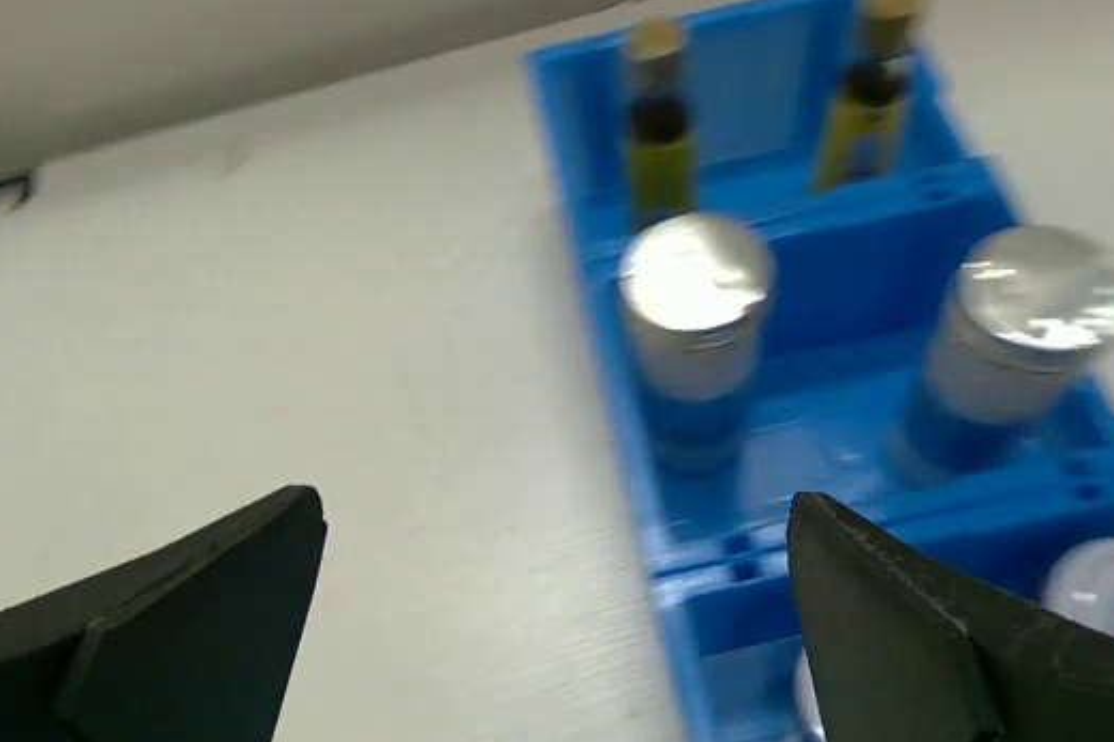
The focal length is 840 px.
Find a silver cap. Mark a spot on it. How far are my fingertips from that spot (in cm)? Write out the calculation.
Where the fingertips would meet: at (550, 509), depth ≈ 14.9 cm
Silver cap: at (1046, 294), depth ≈ 30.4 cm
Forward = object depth - fingertip depth = 30.4 - 14.9 = 15.5 cm
Right of the fingertips ≈ 17.6 cm
Down from the fingertips ≈ -6.1 cm
Total distance = √(forward² + right² + down²) = √(15.5² + 17.6² + (-6.1)²) = 24.2 cm
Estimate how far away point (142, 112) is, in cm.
63.0
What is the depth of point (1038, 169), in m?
0.529
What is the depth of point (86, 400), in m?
0.532
